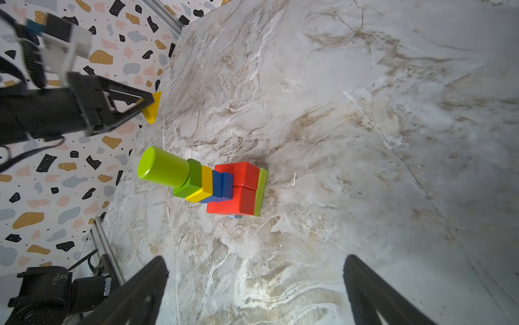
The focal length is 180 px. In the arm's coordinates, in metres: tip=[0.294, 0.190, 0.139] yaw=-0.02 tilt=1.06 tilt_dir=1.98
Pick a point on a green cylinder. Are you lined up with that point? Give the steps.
Green cylinder: pixel (163, 167)
Spot straight below the gripper: (326, 259)
Offset right in the picture ≈ -0.091 m
Offset up in the picture ≈ 0.071 m
Picture right, in the arm's axes = (cos(yaw), sin(yaw)) = (cos(-0.02), sin(-0.02)) = (1.000, -0.020)
Picture up, in the arm's axes = (-sin(yaw), cos(yaw)) = (0.020, 1.000)
Move = offset right × picture right + offset up × picture up = -0.091 × (1.000, -0.020) + 0.071 × (0.020, 1.000) = (-0.090, 0.073) m
Target = tip + move = (0.294, 0.190) + (-0.090, 0.073) = (0.204, 0.263) m
Distance to move = √((-0.090)² + 0.073²) = 0.116 m
Lined up (within 0.02 m)? 0.116 ≥ 0.02, so no
